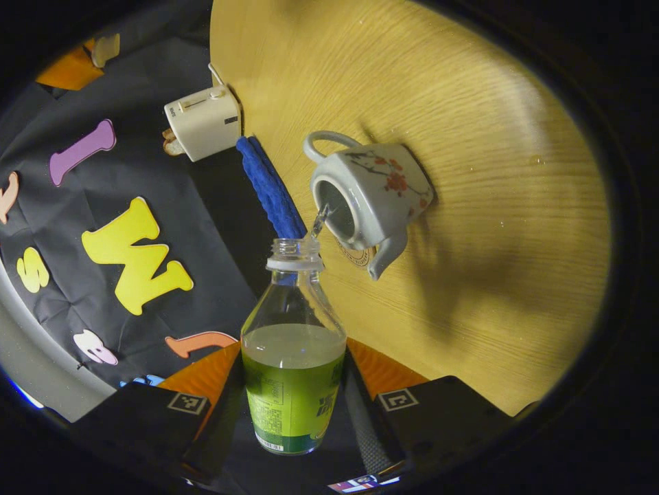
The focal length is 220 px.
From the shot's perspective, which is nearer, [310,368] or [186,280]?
[310,368]

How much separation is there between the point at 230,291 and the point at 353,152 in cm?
59.3

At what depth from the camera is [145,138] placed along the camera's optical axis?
1.329 feet

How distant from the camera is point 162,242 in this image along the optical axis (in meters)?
0.48

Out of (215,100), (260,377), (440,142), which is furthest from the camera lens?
(215,100)

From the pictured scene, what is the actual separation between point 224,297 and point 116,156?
628mm

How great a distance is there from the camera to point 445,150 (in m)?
0.12

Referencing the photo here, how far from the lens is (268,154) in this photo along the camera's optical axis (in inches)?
15.06

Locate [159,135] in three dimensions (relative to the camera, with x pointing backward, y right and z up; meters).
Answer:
(-0.422, -0.478, 0.389)

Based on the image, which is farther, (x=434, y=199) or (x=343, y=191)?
(x=434, y=199)

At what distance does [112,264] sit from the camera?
0.42m

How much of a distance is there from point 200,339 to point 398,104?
811 millimetres

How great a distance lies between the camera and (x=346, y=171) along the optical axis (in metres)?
0.12

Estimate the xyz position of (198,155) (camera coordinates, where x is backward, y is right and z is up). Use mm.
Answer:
(-442, -320, 273)

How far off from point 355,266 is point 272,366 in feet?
0.80

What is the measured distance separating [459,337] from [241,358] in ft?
0.68

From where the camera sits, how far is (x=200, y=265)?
0.54m

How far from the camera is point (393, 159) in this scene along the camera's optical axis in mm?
133

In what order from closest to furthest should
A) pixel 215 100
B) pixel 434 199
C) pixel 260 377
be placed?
pixel 260 377, pixel 434 199, pixel 215 100

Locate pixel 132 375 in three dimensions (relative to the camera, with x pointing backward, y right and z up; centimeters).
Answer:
(-49.3, -81.4, -64.3)

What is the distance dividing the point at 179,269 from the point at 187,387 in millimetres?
582

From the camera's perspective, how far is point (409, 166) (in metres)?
0.14

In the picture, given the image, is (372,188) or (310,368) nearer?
(310,368)
